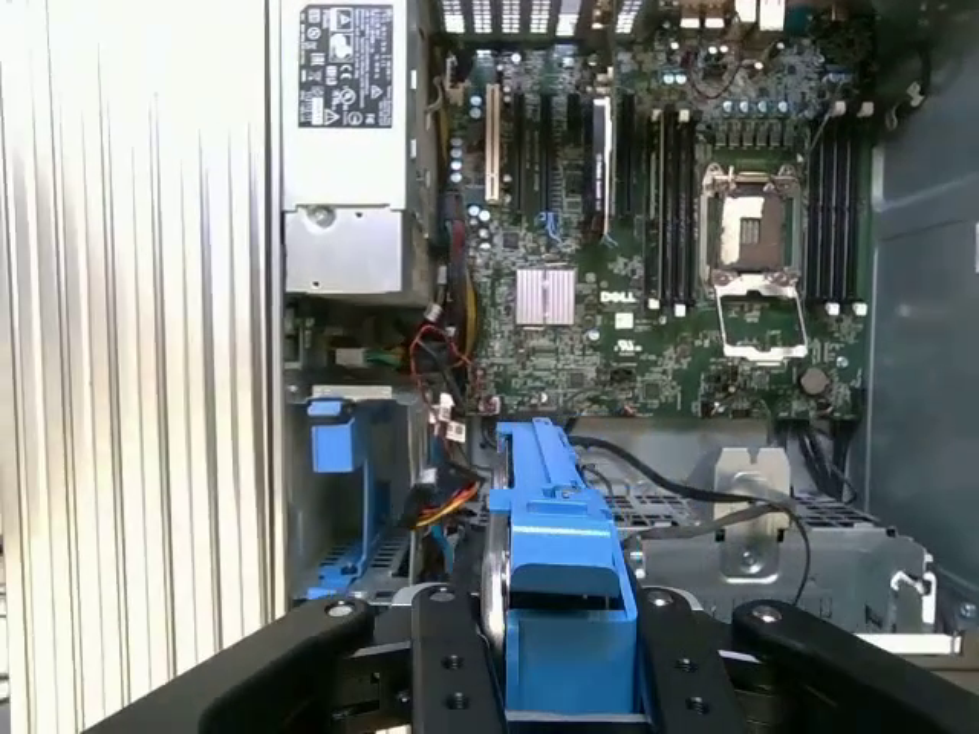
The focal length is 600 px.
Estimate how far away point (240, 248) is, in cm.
48.5
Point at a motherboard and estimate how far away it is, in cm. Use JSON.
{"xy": [661, 191], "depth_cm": 45.3}
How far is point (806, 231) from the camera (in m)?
0.46
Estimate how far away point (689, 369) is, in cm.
46.3
